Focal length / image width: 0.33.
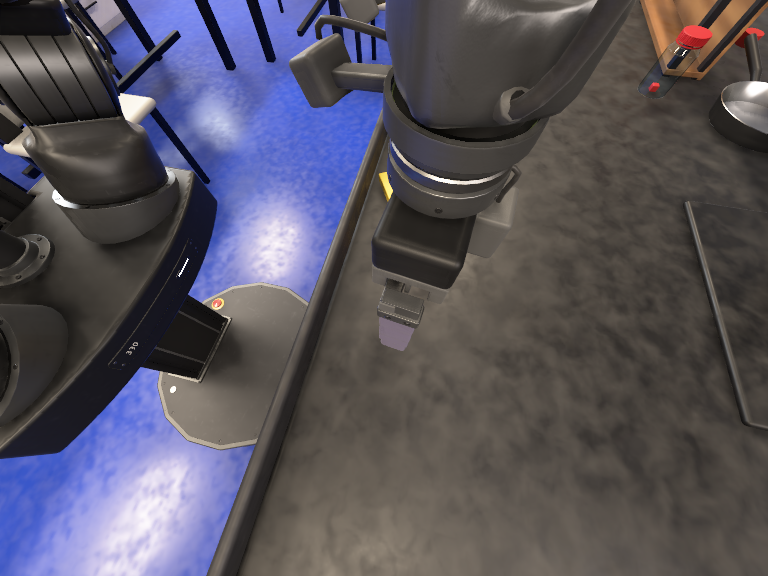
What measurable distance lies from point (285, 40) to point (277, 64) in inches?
14.23

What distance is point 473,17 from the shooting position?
0.227 ft

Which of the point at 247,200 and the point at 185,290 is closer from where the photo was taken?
the point at 185,290

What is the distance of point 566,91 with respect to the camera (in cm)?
9.2

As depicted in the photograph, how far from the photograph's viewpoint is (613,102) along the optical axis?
750mm

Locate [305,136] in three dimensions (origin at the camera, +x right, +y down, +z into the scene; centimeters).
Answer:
(-52.4, -101.1, 187.4)

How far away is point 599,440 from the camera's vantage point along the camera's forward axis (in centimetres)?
41.6

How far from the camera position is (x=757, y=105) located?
28.63 inches

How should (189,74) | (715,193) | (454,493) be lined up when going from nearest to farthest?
(454,493)
(715,193)
(189,74)

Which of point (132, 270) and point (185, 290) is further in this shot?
point (185, 290)

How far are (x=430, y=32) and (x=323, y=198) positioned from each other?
1673 millimetres

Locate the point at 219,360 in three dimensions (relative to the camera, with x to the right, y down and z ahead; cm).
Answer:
(-58.7, 25.9, 100.1)

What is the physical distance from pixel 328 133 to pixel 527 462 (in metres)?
2.044

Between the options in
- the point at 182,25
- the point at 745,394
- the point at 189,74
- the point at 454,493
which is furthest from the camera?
the point at 182,25

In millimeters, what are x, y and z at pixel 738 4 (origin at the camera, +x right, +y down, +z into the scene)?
(889, -711, 705)

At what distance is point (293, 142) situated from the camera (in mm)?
1850

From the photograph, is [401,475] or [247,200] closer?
[401,475]

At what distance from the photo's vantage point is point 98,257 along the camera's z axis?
42.3 cm

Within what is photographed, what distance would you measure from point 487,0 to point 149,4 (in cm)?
441.3

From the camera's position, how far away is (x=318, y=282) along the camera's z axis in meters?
0.468

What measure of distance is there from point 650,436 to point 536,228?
389mm

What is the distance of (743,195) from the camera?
60.8 cm

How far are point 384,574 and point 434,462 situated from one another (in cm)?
14.2
